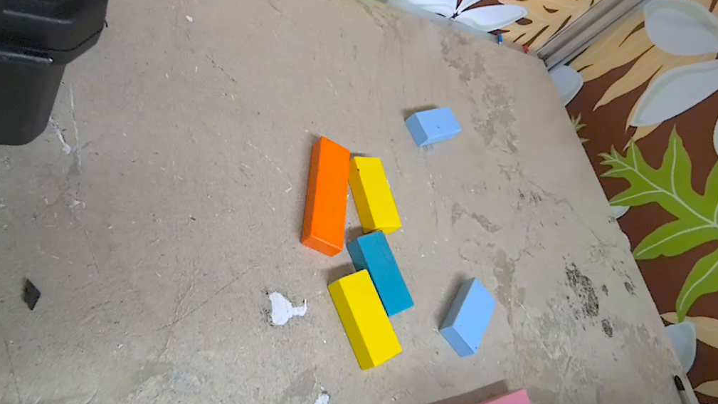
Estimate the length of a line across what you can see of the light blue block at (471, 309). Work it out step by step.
True span ≈ 6.2 cm
Edge pixels: (454, 350), (482, 285)
Span in the image = √((482 - 454)² + (350 - 285)²) = 71 px
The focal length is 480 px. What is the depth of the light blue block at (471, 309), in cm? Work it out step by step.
Depth = focal length · true span / span in the image = 480 · 6.2 / 71 = 41.9 cm
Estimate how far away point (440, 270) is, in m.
0.42
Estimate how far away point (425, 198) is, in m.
0.45
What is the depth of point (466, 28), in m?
0.68
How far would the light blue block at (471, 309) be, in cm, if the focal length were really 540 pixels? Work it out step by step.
Depth = focal length · true span / span in the image = 540 · 6.2 / 71 = 47.2 cm
